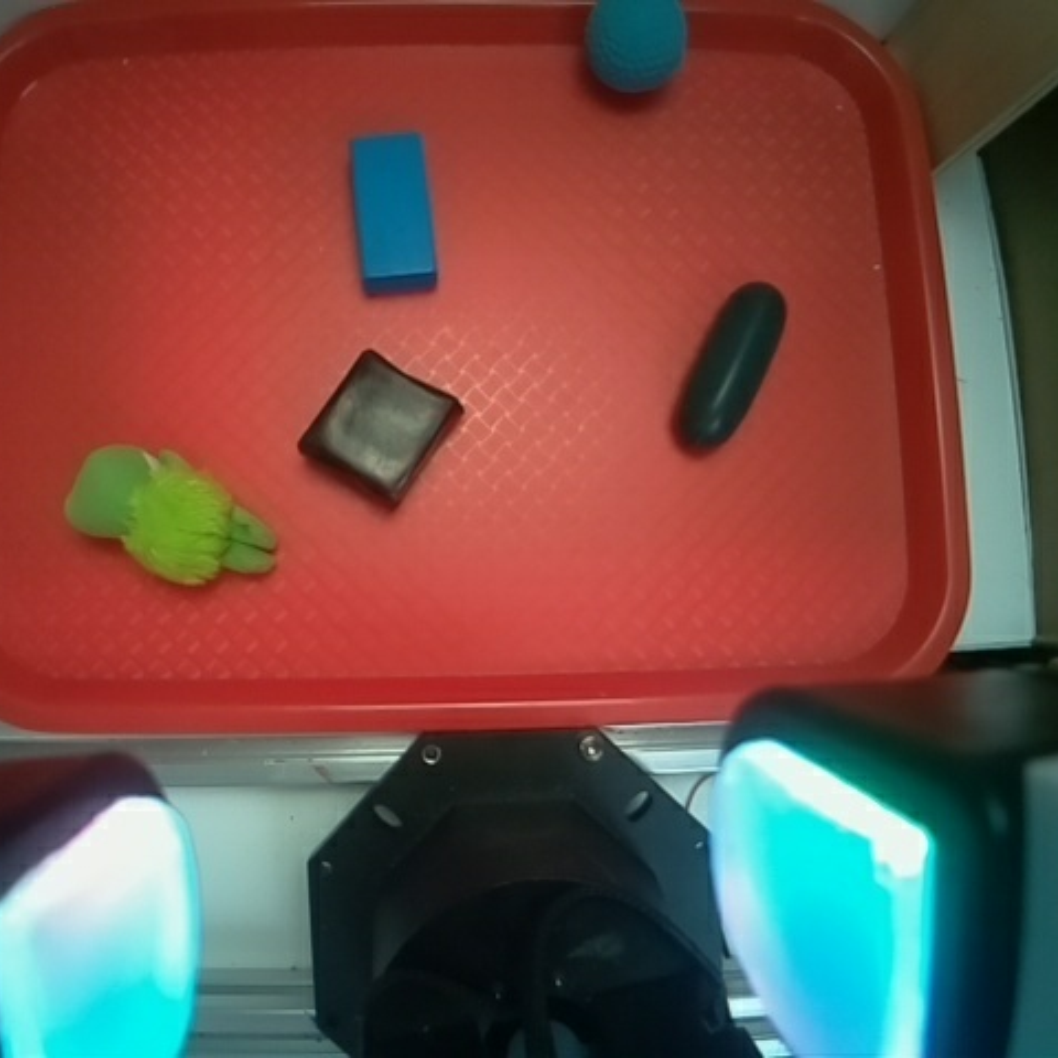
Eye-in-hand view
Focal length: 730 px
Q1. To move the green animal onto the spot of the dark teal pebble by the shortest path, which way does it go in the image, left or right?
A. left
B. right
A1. B.

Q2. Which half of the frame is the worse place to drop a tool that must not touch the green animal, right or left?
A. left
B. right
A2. A.

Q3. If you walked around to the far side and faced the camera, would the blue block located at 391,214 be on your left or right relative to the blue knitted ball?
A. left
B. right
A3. B.

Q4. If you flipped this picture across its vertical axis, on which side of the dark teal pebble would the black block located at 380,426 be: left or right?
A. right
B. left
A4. A.

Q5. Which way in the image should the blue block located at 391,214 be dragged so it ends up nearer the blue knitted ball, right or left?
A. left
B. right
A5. B.

